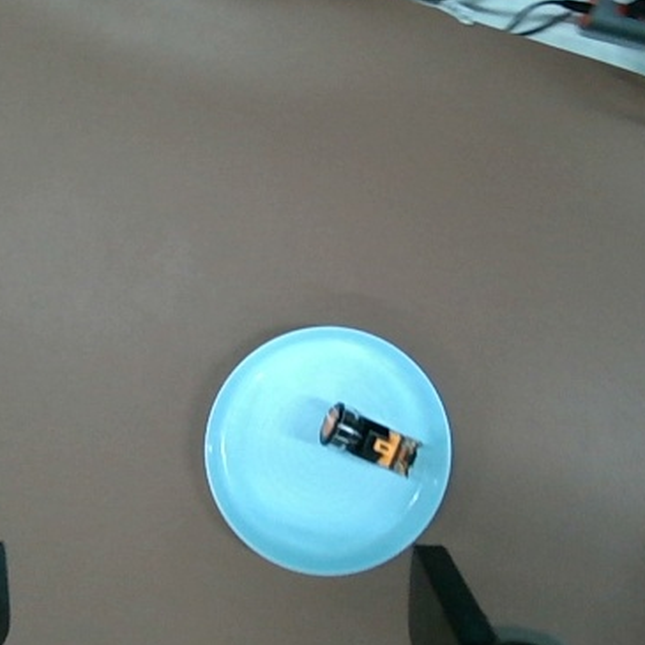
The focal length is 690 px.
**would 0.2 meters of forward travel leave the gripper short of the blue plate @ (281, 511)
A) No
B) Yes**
B

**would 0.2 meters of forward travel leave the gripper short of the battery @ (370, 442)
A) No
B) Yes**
B

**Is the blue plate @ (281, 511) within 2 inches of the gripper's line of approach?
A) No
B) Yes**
A

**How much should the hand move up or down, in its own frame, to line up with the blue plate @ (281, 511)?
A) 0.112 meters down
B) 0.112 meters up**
A

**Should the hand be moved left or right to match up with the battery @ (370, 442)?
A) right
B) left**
A

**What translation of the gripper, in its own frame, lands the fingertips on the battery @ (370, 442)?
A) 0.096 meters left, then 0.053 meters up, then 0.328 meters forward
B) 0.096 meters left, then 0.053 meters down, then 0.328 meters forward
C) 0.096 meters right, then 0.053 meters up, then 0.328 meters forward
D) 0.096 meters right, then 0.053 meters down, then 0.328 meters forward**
D

